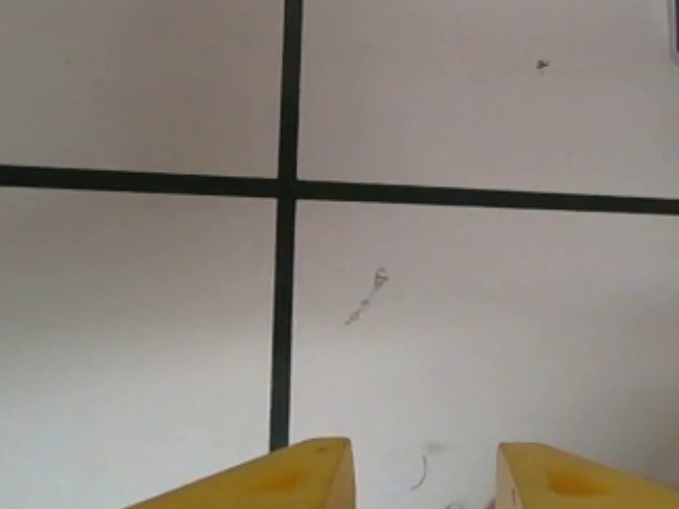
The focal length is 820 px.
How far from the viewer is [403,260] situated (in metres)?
0.17

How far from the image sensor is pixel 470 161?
7.02 inches

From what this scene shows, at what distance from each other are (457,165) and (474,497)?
0.07m

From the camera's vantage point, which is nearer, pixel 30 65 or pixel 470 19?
pixel 30 65

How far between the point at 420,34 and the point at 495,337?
0.07 m

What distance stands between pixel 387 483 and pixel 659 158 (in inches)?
3.87

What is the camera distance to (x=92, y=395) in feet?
0.52

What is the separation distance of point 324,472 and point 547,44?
13.1cm

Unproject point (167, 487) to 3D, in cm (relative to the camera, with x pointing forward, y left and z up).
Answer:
(16.3, 3.2, -4.4)

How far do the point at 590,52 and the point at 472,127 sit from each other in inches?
1.43

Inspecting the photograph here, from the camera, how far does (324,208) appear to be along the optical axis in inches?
6.70

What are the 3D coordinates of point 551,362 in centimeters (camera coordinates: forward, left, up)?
(18.4, -4.8, -2.4)

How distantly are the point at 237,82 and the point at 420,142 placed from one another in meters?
0.04

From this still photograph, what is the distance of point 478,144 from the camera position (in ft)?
0.59

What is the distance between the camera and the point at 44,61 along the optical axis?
15.6 cm

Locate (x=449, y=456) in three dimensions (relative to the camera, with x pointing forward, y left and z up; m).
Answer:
(0.177, -0.024, -0.042)

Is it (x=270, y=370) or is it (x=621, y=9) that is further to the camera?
(x=621, y=9)

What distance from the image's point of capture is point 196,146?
163 millimetres

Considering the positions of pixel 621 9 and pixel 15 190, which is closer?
pixel 15 190

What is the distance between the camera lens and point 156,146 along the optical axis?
16.1 cm

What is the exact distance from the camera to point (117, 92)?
0.523ft
